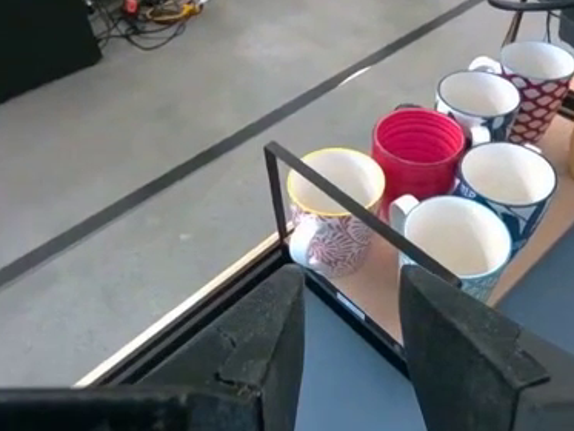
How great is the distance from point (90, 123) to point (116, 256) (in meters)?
0.814

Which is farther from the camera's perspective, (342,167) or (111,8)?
(111,8)

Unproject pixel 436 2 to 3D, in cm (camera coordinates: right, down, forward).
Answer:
(88.7, -126.6, 287.7)

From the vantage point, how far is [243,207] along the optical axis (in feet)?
6.012

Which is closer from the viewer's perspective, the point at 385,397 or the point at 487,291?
the point at 487,291

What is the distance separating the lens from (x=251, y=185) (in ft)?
6.263

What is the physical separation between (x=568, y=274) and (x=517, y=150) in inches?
7.02

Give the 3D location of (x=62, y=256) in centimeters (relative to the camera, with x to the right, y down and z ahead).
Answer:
(-76.4, 13.8, 173.2)

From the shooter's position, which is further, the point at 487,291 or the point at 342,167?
the point at 342,167

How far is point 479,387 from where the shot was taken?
0.067m

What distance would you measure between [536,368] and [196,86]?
246.9 cm

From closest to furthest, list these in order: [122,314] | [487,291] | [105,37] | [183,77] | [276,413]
[276,413] → [487,291] → [122,314] → [183,77] → [105,37]

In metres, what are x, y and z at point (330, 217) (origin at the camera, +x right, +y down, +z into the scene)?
(0.036, 0.002, 0.414)

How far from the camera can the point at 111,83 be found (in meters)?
2.458

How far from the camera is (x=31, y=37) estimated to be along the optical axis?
230.0 cm

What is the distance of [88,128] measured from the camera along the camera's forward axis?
2.222 meters

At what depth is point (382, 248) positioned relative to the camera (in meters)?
0.516

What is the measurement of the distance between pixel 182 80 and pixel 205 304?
209.4cm

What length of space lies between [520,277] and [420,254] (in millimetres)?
202

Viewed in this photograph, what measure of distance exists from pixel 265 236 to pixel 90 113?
1139 millimetres

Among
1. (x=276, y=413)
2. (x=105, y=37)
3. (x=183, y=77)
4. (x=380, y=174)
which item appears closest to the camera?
(x=276, y=413)

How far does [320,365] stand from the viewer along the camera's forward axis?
487mm

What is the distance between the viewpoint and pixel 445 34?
103.22 inches
